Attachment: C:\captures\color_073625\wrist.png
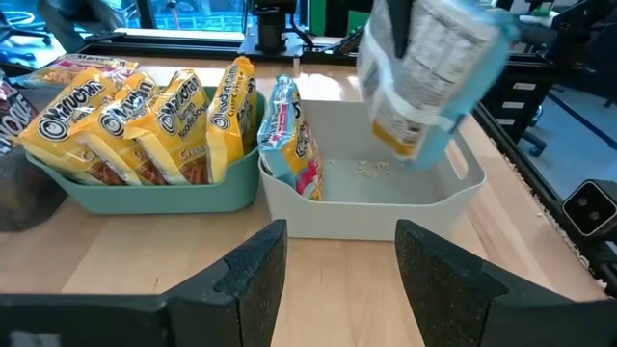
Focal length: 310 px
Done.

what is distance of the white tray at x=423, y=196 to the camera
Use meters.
0.361m
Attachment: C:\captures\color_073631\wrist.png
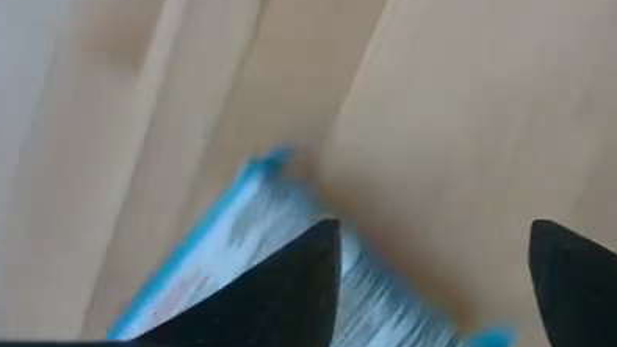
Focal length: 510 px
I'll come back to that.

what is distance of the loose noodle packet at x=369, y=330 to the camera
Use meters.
0.191m
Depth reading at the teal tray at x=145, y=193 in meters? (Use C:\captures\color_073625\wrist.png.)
0.286m
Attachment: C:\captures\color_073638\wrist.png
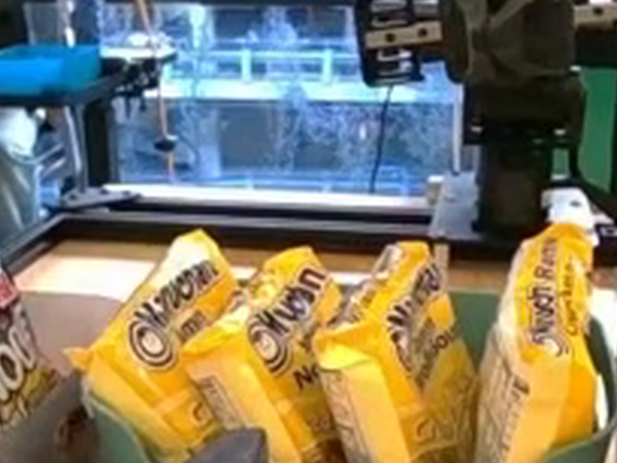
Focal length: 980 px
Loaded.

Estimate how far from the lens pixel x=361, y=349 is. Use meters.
0.336m
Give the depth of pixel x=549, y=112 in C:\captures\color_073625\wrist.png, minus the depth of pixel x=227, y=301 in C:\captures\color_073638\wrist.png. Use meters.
1.818m
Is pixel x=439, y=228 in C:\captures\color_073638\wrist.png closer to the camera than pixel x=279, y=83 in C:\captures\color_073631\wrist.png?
Nope
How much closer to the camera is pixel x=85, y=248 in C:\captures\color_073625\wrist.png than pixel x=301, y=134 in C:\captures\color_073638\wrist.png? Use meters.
3.079m
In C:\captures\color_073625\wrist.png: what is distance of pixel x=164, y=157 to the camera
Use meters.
0.274m
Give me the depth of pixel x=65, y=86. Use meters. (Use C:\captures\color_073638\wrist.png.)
2.099m
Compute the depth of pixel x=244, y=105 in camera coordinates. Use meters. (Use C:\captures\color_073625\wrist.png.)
0.291m
